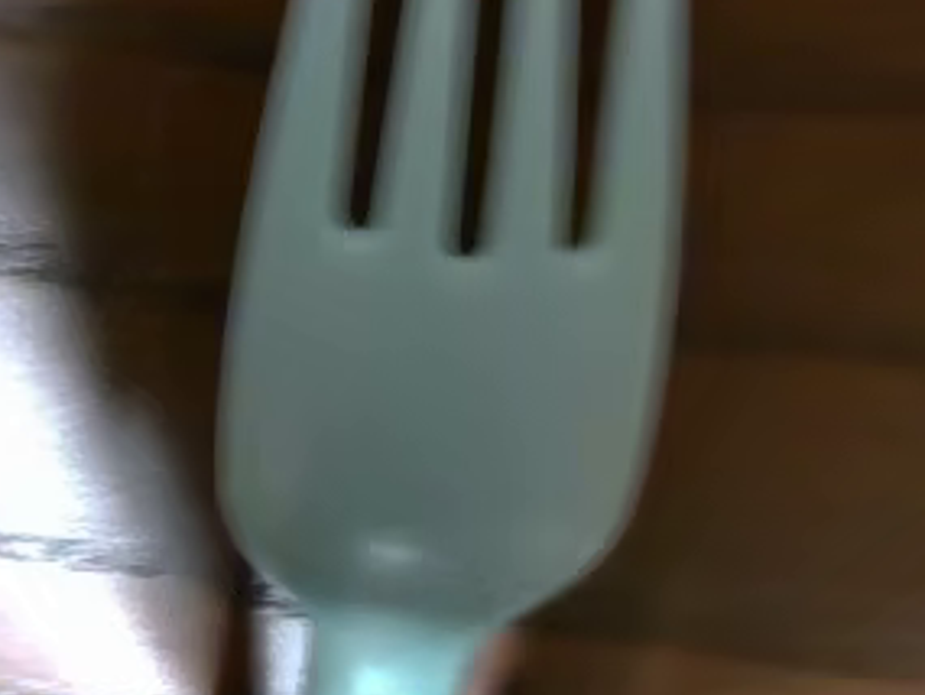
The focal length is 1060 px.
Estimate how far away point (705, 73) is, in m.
0.06
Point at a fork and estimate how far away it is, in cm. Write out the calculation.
Position in the image: (439, 394)
Edges: (223, 409), (646, 448)
Size in the image = √((646 - 223)² + (448 - 409)²) = 425 px
Real size ≈ 2.6 cm
Distance = focal length · real size / size in the image = 1060 · 2.6 / 425 = 6.5 cm
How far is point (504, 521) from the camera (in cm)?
6.6
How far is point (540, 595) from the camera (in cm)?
6.9
